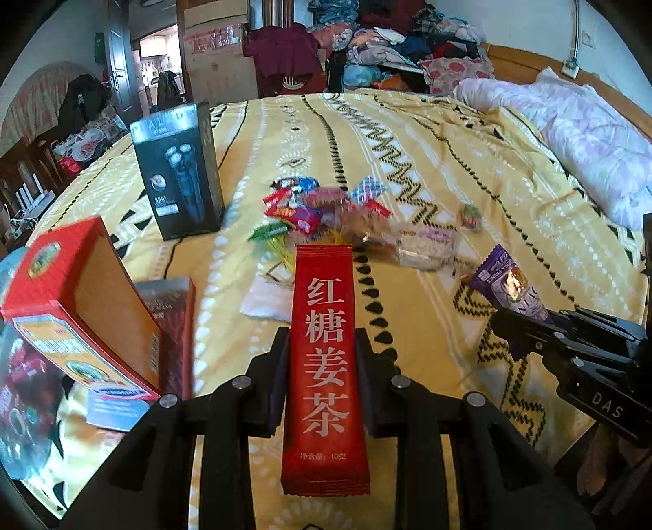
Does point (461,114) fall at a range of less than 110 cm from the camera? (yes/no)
yes

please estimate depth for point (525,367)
Point (525,367) lies at roughly 19.2 cm from the camera.

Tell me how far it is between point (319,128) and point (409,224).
The distance of point (319,128) from point (409,224) is about 44.9 cm.

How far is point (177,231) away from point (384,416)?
The segment joining point (177,231) and point (384,416) has a length of 35.8 cm.

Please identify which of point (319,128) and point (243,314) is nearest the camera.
Between point (319,128) and point (243,314), the one closer to the camera is point (243,314).

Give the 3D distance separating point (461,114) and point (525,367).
Going straight from point (461,114) to point (525,367) covers 87.9 cm.

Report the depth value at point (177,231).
Point (177,231) has a depth from the camera of 31.8 cm.

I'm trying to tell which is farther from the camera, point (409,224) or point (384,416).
Of point (409,224) and point (384,416), the one farther from the camera is point (409,224).

